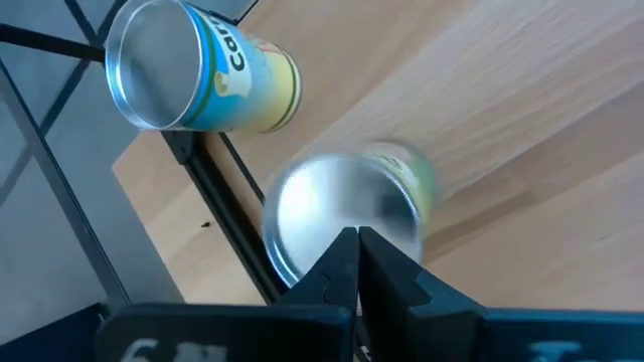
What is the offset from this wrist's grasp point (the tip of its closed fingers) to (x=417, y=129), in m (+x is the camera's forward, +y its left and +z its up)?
(0.103, -0.050, 0.055)

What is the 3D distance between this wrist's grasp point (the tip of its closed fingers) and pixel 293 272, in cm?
4.5

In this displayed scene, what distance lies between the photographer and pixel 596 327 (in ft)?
0.11

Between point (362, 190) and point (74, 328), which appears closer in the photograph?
point (362, 190)

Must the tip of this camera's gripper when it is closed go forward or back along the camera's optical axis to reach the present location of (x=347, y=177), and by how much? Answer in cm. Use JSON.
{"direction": "forward", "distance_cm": 2.0}

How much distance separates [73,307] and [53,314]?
262 mm

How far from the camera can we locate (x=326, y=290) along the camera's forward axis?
64 mm

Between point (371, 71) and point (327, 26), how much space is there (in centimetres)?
4.7

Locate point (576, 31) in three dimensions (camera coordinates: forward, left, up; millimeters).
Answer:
(173, -135, 82)

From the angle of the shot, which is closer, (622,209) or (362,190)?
(362,190)

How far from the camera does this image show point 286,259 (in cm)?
14.3

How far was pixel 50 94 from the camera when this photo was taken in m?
1.87

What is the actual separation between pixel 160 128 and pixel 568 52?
22.2 centimetres

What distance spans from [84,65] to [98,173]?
577 millimetres

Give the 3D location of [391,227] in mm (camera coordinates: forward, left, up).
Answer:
(127, -26, -17)

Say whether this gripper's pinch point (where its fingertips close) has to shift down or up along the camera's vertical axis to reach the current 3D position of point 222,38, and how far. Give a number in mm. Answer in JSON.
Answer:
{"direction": "up", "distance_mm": 94}

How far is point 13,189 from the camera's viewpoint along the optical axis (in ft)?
7.03

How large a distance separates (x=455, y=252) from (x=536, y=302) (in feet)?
0.21

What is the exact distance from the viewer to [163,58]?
0.522 ft

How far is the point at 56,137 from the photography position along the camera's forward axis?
1896 millimetres

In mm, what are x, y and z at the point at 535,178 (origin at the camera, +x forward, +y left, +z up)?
(226, -148, 4)

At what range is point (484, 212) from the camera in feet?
0.79

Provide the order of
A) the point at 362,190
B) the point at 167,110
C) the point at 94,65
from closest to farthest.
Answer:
the point at 362,190 → the point at 167,110 → the point at 94,65

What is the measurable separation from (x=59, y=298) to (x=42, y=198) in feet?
2.13

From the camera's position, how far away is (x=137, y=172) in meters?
0.39

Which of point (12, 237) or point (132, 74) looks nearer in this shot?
point (132, 74)

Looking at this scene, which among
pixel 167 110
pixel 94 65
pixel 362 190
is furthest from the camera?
pixel 94 65
